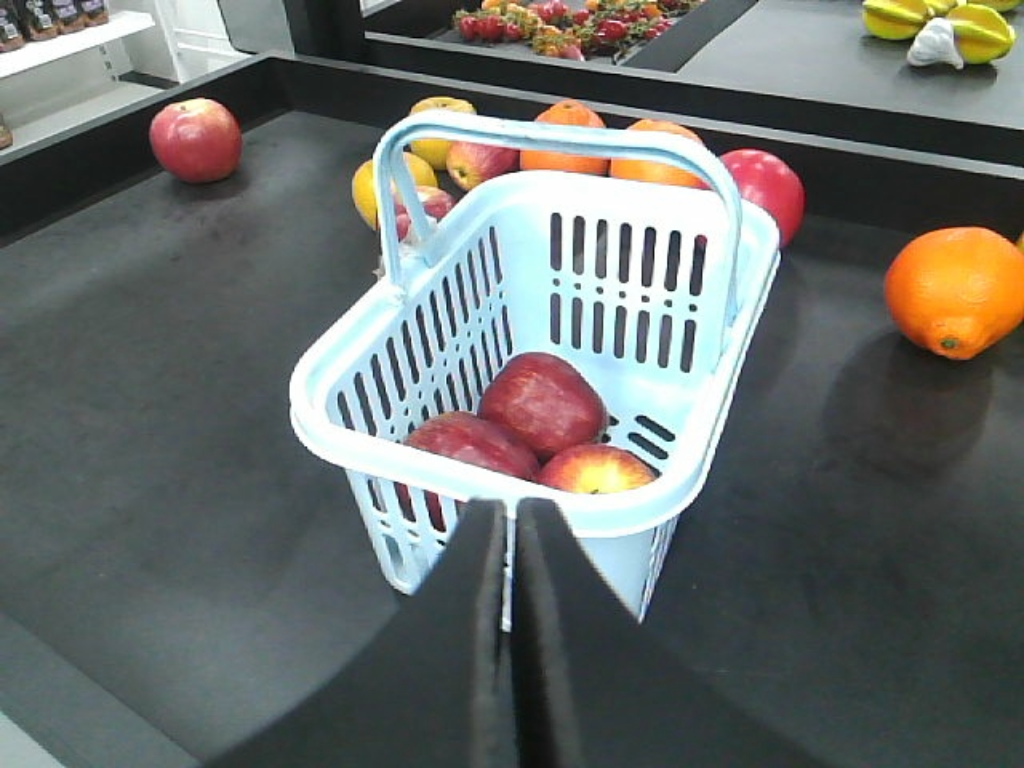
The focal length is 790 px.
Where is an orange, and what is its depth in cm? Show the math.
Position in the image: (954, 284)
Edges: (954, 227), (954, 359)
Apparent span = 359 − 227 = 132 px
True span ≈ 9.6 cm
Distance from the camera = focal length × true span ÷ apparent span = 790 × 9.6 ÷ 132 = 57.5 cm
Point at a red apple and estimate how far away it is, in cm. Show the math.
Position in the image: (194, 135)
Edges: (152, 150), (241, 132)
Apparent span = √((241 − 152)² + (150 − 132)²) = 91 px
True span ≈ 9.7 cm
Distance from the camera = focal length × true span ÷ apparent span = 790 × 9.7 ÷ 91 = 84.2 cm
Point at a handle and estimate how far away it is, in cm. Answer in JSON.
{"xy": [684, 152], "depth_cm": 33.4}
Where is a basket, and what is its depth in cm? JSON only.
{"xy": [637, 280], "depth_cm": 54.4}
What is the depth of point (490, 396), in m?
0.502
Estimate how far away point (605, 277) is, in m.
0.593
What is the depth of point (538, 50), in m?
1.166
